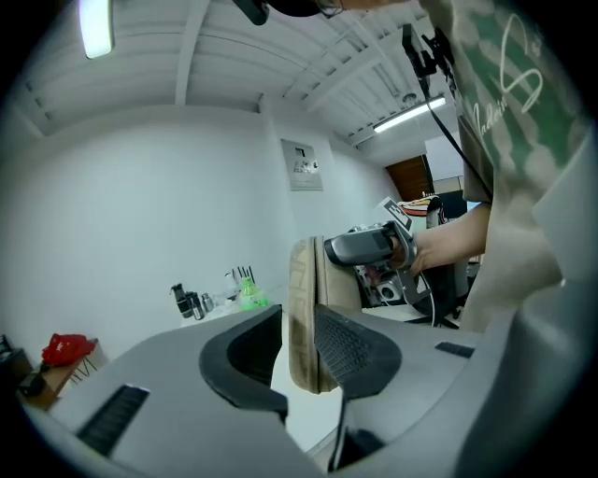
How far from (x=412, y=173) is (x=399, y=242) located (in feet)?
18.09

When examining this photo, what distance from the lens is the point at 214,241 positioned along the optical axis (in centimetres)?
108.5

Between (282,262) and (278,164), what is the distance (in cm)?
100.6

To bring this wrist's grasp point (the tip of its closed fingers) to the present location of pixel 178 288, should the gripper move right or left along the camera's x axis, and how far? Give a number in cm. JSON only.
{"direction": "left", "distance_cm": 85.5}

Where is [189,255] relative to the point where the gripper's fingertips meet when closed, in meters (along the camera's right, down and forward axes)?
(-0.888, 0.085, 0.850)

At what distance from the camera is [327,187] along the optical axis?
5.471 ft

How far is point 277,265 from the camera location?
1.40m

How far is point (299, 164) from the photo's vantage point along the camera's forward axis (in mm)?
1422

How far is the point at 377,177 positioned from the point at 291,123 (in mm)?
3039

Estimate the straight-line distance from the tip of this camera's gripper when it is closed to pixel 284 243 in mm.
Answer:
1369

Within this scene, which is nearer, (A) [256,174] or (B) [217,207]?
(B) [217,207]

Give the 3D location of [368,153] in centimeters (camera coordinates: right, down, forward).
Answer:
(173.4, -212.2, 301.0)

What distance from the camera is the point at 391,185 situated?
4.11 m

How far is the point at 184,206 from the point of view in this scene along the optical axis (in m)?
0.95

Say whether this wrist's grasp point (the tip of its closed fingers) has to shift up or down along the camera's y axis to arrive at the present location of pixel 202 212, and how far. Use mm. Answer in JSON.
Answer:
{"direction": "up", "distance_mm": 269}

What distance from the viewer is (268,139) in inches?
53.24

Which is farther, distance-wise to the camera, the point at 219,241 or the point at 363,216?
the point at 363,216

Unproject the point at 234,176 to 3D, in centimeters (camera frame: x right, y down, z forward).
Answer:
(-60.4, -57.9, 120.1)

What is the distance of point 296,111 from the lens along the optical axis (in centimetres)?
146.4

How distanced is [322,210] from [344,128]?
208.3 centimetres

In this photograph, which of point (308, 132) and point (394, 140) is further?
point (394, 140)

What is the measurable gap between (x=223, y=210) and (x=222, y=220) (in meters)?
0.09

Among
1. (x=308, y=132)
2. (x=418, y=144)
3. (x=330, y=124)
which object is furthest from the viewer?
(x=418, y=144)

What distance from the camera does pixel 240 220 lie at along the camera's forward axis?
122.3cm

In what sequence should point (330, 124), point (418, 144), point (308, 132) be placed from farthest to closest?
point (418, 144) → point (330, 124) → point (308, 132)

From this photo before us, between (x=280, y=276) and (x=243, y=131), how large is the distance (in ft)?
5.31

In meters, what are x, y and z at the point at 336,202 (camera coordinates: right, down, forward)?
(0.485, -0.466, 1.753)
